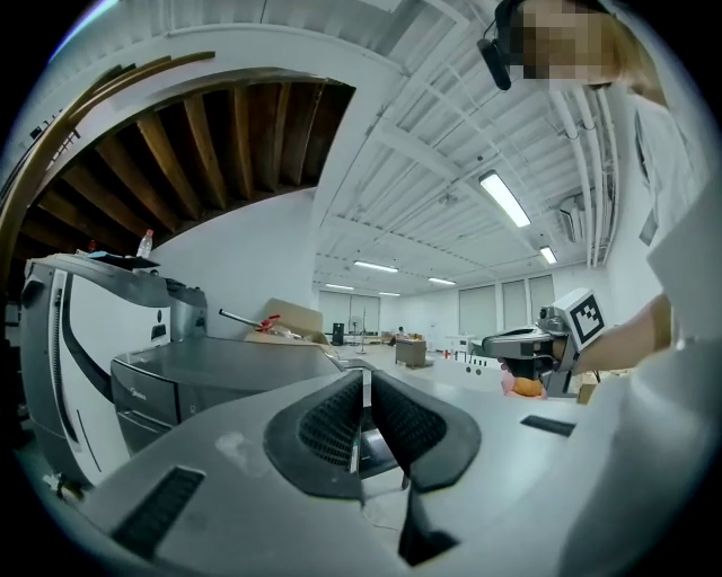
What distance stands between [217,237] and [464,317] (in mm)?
6491

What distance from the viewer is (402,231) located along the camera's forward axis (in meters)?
2.924

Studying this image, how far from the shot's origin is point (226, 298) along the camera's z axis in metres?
1.361

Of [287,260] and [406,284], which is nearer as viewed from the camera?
[287,260]

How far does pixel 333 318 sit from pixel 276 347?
5264 mm

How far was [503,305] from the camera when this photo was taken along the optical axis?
449.9 centimetres

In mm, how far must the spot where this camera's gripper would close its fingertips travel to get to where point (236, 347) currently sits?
672

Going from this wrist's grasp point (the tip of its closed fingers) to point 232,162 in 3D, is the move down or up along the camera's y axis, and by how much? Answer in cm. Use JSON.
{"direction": "up", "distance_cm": 102.9}

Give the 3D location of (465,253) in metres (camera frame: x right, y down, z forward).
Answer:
(2.251, -0.786, 3.424)

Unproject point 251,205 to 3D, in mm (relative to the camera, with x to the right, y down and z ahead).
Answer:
(-1187, -873, 1501)

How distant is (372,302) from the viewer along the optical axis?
6216 mm

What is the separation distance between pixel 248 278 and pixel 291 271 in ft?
1.448

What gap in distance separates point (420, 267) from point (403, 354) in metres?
2.410

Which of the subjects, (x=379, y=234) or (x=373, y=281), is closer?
(x=379, y=234)

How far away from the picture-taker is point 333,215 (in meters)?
2.560

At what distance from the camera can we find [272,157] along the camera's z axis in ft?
3.608

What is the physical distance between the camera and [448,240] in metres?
3.011

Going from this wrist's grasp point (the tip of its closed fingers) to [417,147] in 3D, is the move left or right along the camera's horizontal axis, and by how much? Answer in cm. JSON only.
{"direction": "right", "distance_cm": 45.2}

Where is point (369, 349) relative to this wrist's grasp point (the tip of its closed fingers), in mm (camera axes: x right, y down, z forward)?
(183, 2039, 5466)

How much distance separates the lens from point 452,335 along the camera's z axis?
5331mm

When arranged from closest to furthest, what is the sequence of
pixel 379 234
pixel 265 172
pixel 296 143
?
pixel 296 143, pixel 265 172, pixel 379 234

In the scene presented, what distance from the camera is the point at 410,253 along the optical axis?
3.700m

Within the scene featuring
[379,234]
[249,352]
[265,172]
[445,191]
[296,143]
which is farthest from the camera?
[379,234]

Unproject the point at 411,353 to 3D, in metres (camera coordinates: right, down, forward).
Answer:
(1.209, 1.666, 4.119)

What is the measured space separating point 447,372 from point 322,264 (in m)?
4.077

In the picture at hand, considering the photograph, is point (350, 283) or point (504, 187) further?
point (350, 283)

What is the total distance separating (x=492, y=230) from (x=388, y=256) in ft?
7.454
